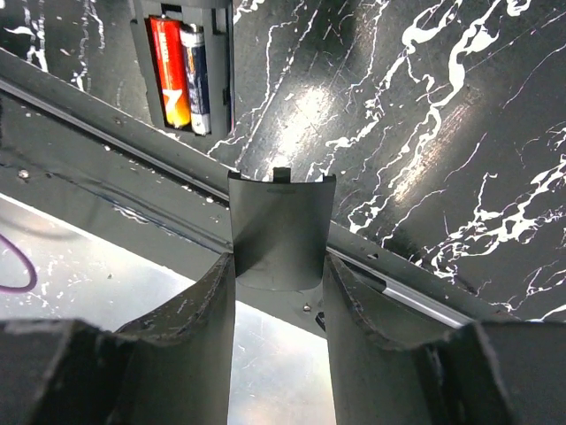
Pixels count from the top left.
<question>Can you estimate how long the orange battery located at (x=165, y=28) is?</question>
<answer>About 42 mm, I think.</answer>
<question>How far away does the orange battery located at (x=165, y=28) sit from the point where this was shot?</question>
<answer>Looks like 119 mm.</answer>
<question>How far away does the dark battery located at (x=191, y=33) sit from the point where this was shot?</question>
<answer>About 119 mm.</answer>
